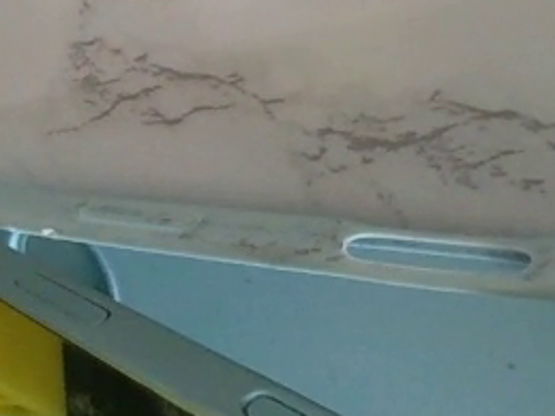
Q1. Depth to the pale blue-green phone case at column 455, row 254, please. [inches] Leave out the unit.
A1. 4.1

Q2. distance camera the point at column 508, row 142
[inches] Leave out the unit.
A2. 3.9

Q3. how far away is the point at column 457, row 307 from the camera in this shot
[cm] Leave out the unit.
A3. 11.0

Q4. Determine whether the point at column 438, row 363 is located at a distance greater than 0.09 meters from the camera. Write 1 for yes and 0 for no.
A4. 1

